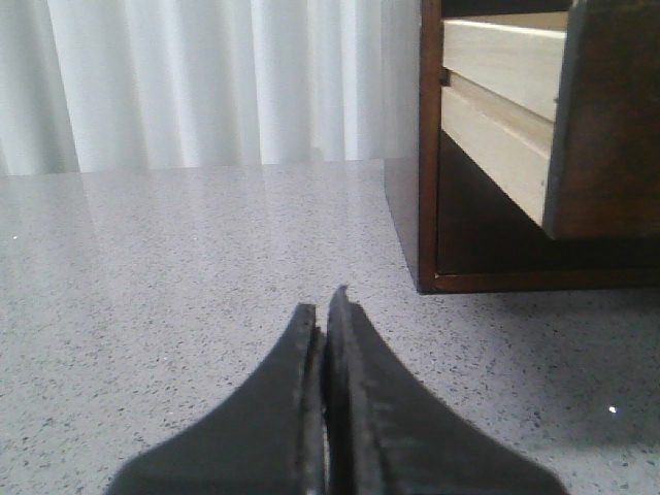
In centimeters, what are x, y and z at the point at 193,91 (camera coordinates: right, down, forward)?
(-19.9, -19.3, 73.5)

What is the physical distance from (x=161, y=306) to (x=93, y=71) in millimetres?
508

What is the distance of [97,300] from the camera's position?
1.215 ft

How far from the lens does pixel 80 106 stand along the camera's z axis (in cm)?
74.2

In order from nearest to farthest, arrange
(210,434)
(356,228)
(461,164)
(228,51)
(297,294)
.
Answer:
(210,434)
(461,164)
(297,294)
(356,228)
(228,51)

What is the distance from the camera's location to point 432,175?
327 millimetres

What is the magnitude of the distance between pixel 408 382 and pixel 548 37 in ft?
0.42

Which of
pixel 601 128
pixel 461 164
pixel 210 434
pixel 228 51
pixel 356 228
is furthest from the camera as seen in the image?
pixel 228 51

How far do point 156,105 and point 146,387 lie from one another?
560mm

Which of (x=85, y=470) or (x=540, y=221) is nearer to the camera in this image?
(x=540, y=221)

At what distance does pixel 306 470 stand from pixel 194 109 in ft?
2.42

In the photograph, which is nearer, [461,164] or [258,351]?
[258,351]

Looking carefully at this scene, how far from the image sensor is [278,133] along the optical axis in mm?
761

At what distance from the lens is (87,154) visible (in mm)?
767

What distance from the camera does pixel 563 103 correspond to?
153mm

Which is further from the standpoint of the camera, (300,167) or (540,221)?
(300,167)

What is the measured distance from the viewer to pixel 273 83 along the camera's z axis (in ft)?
2.41

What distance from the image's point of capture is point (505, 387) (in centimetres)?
25.7

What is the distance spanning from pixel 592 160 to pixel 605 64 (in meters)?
0.03

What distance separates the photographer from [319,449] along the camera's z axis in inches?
3.05

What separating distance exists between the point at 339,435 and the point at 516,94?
148 millimetres

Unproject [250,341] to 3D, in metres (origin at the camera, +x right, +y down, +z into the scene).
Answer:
(-0.049, 0.071, 0.307)

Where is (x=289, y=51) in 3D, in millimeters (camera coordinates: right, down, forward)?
(-59, -246, 719)
